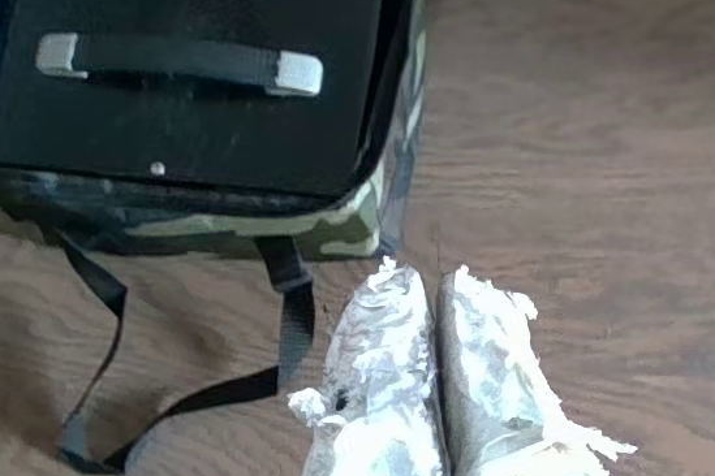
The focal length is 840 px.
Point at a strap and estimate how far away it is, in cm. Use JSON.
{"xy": [258, 385], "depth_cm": 66.0}
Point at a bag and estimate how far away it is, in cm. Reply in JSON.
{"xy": [189, 76], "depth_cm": 56.6}
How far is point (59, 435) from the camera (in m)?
0.681
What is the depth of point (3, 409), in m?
0.689
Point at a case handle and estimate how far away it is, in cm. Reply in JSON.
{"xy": [73, 53], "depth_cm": 57.6}
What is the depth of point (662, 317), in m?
0.666
